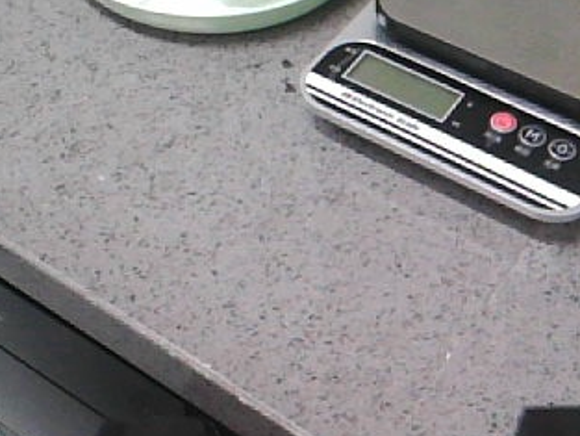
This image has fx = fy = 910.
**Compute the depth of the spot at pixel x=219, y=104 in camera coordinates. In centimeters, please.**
About 45 cm.

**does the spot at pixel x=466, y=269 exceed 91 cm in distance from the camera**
Nope.

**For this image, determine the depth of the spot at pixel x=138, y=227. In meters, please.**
About 0.40 m.

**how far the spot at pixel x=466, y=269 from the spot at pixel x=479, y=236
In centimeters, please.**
About 2 cm.

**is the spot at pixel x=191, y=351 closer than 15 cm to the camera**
Nope.

